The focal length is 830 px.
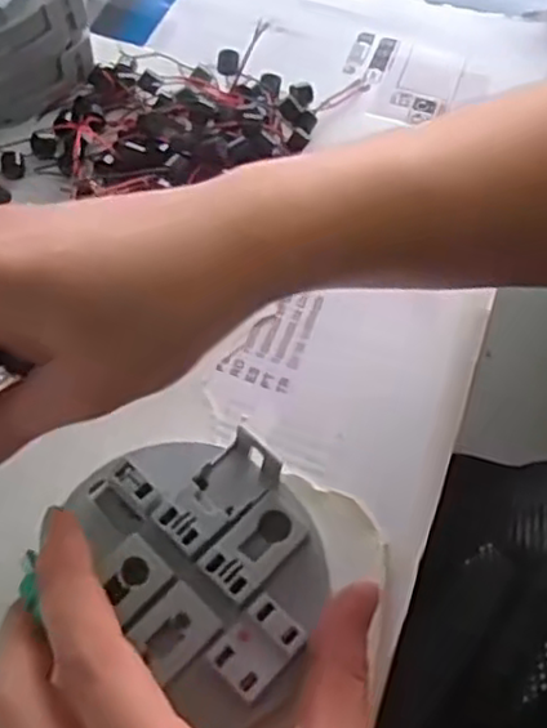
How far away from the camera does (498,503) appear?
0.441m

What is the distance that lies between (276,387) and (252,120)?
0.136 meters

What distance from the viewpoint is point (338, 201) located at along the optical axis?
268 mm

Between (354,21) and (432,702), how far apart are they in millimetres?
363

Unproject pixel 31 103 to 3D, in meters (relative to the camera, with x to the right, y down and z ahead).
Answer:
(-0.126, -0.135, 0.416)

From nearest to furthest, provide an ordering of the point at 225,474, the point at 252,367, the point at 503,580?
the point at 225,474
the point at 252,367
the point at 503,580

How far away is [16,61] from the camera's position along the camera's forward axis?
0.384 m

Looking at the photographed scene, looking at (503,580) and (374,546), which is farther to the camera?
(503,580)

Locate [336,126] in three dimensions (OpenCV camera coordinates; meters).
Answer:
(0.032, -0.123, 0.426)

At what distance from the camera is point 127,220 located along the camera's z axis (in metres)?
0.252

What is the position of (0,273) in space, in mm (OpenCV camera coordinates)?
(-82, -27, 244)

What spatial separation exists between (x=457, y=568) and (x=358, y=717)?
0.161 meters

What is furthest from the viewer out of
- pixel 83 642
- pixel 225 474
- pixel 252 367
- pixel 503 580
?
pixel 503 580

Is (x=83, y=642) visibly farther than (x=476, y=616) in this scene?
No

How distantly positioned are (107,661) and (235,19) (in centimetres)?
37.0

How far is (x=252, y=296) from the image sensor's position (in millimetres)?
262

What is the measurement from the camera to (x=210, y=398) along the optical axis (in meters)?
0.357

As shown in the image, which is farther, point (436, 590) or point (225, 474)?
point (436, 590)

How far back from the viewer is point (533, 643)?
0.387m

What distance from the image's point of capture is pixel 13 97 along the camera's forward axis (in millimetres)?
407

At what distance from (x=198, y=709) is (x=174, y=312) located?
128 millimetres

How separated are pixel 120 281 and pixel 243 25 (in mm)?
279

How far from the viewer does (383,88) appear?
1.483ft
